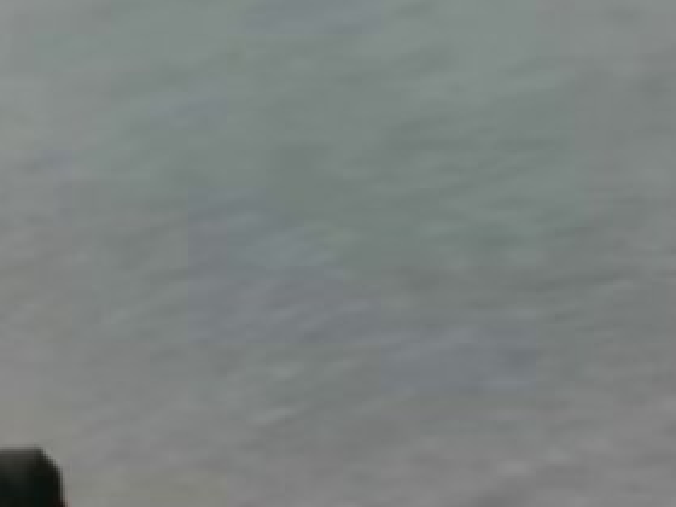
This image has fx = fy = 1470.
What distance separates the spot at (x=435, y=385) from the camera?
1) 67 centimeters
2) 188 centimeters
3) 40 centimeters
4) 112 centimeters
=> 3
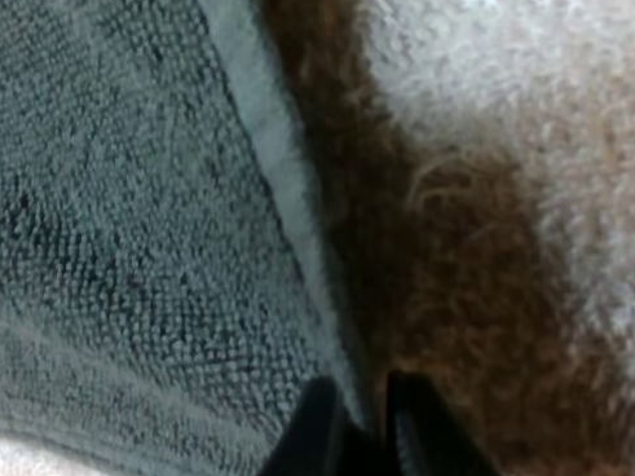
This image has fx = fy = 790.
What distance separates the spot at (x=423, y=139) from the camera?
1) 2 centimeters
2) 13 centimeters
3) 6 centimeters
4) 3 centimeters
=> 2
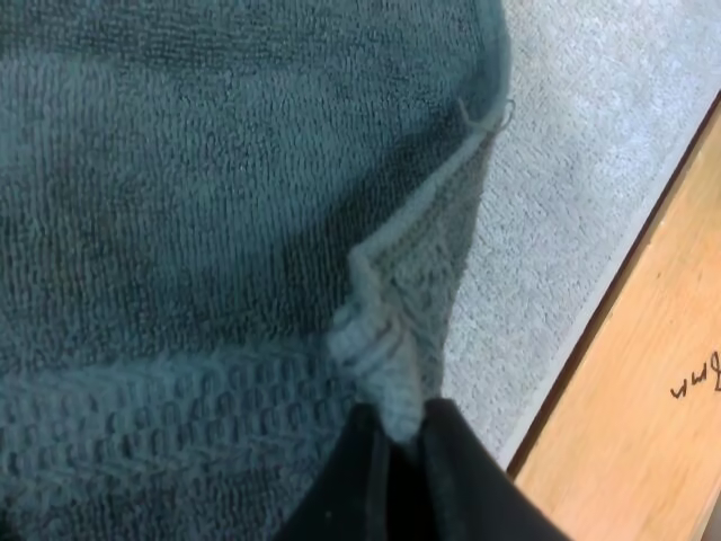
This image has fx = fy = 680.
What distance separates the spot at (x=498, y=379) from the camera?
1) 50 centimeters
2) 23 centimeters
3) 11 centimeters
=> 2
